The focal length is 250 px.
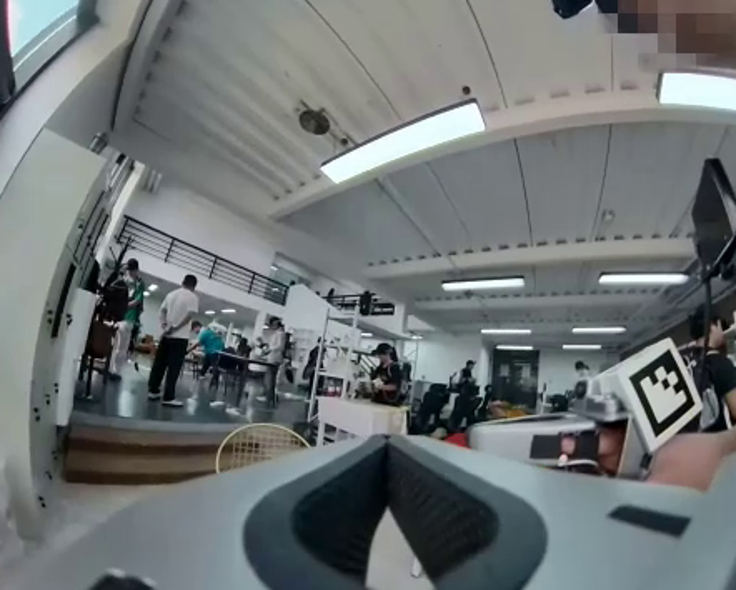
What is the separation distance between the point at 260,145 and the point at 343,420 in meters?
2.79

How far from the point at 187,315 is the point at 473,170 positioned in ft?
11.27

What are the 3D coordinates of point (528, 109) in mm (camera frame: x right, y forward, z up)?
(1002, 1241, 1228)

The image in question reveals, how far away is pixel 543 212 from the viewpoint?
219.2 cm

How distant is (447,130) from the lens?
129.4 centimetres

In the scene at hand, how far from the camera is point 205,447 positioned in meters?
1.89

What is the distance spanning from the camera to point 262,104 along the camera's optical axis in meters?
1.64

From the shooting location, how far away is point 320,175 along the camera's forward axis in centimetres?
239.0

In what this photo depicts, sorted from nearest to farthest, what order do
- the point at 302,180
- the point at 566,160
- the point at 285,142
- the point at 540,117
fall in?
the point at 540,117, the point at 566,160, the point at 285,142, the point at 302,180

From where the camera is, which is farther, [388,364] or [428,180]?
[388,364]

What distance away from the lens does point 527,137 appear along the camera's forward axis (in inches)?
59.34

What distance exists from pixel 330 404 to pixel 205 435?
1344mm

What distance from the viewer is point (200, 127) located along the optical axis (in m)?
1.86

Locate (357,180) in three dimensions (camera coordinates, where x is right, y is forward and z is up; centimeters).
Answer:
(-10.2, 207.8, 98.2)

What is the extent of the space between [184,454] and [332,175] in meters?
2.65

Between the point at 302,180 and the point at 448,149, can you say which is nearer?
the point at 448,149

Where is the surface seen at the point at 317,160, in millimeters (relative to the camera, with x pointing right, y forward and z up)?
(-482, 2199, 1247)

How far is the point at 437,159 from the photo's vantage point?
1.95 m

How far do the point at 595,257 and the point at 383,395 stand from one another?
3.05 metres

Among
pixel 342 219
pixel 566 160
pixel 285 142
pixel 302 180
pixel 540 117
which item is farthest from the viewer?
pixel 342 219

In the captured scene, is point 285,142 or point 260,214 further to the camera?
point 260,214

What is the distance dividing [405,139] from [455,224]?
5.137ft

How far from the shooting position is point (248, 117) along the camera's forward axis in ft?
5.81
